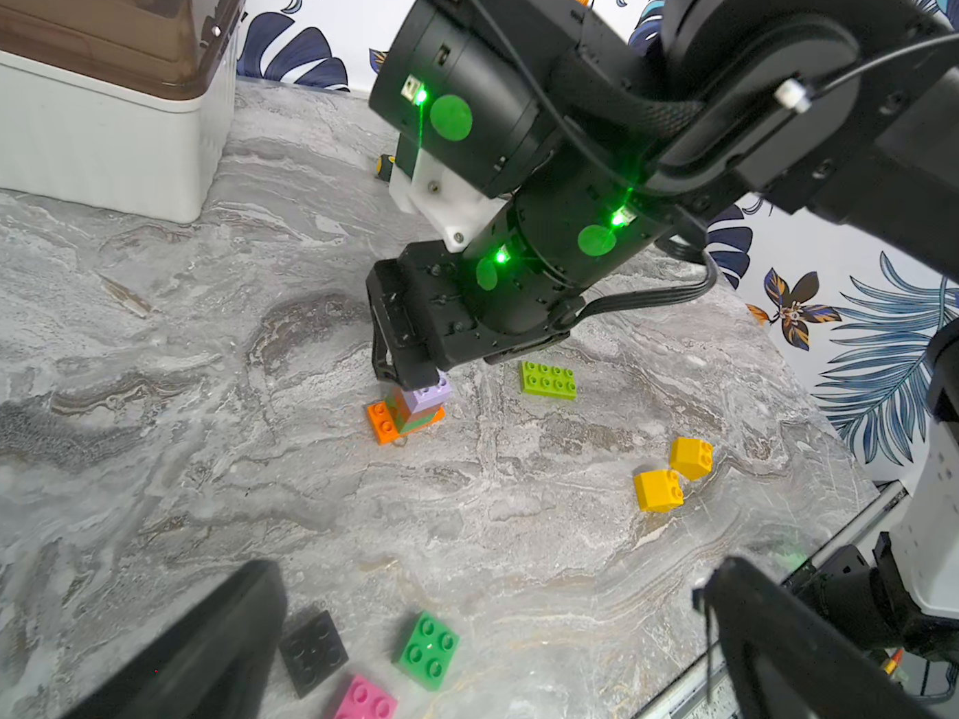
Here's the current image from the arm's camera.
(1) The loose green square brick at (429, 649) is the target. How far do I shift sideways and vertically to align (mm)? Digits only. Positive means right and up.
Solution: -47, -235
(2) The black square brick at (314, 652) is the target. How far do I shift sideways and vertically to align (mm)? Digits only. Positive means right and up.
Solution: -114, -209
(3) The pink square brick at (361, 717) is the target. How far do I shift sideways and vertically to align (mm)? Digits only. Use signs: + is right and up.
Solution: -83, -237
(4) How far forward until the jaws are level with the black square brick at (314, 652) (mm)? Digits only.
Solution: 106
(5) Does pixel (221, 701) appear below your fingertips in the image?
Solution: yes
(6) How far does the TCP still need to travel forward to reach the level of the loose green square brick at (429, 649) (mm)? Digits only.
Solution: 123
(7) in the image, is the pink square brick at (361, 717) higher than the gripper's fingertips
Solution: no
